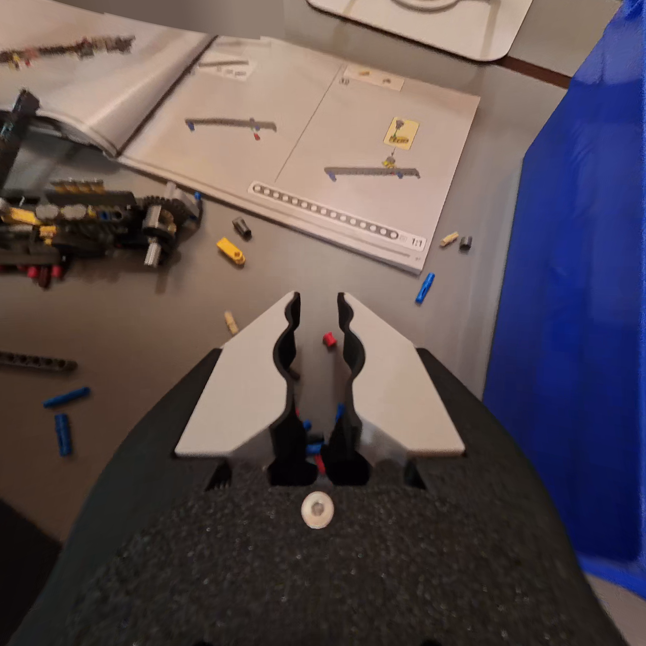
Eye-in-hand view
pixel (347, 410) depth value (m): 0.07
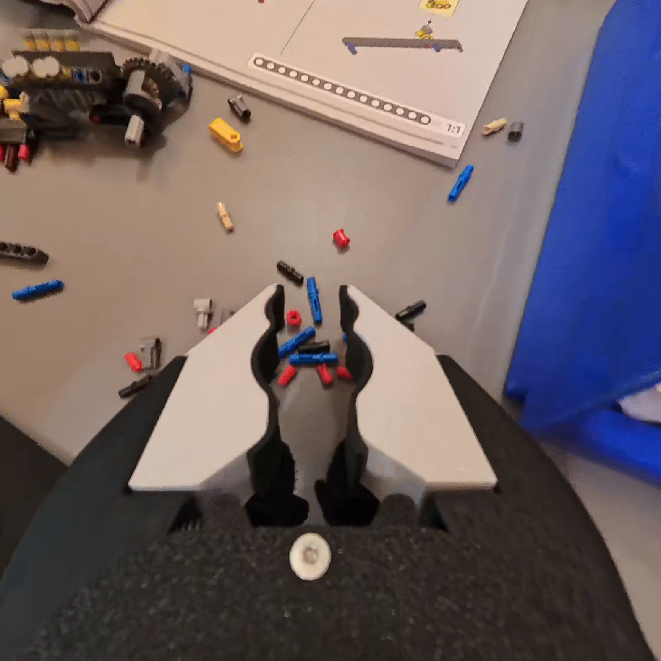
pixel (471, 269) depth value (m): 0.19
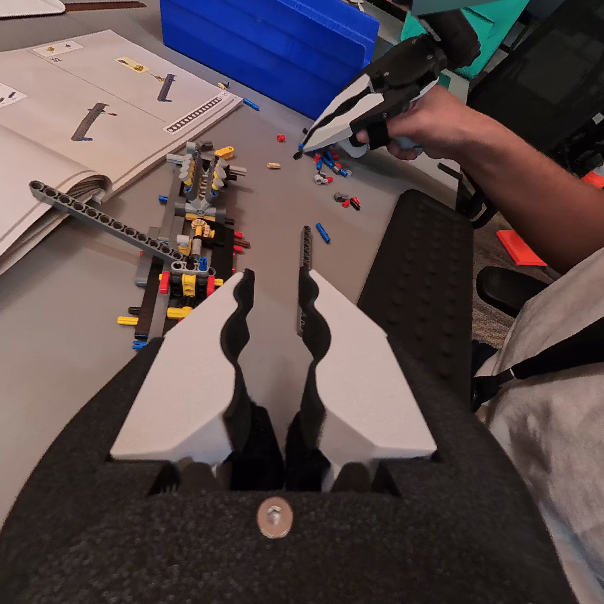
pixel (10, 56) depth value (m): 0.28
